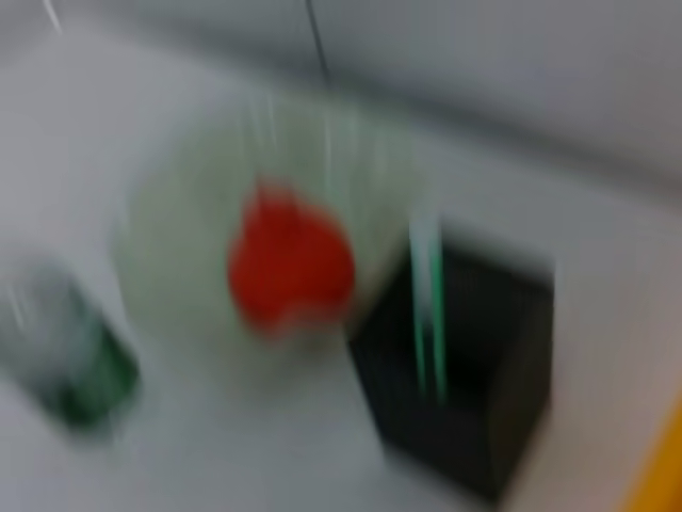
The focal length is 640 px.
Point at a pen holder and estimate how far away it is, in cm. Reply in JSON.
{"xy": [472, 437], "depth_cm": 30.2}
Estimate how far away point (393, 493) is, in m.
0.37
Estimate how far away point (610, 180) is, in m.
0.48
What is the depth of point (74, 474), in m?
0.43
